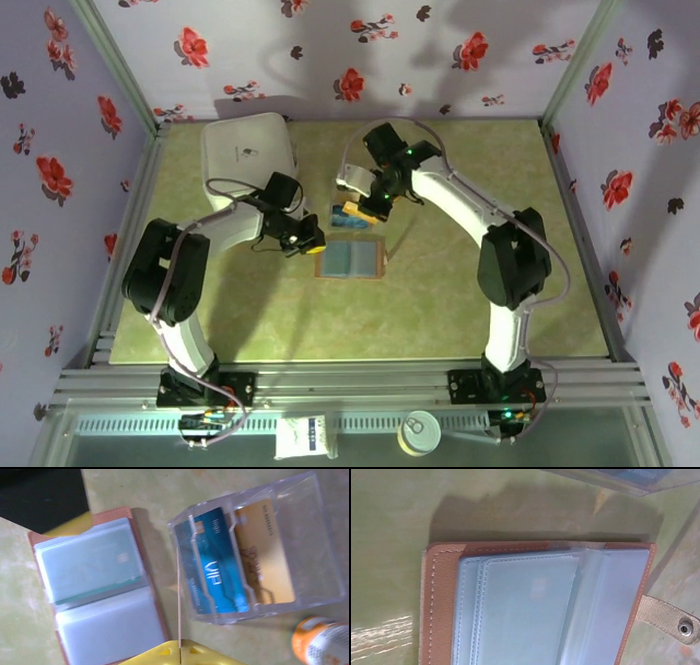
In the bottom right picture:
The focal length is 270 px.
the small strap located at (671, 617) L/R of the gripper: Right
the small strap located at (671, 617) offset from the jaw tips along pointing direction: 9cm
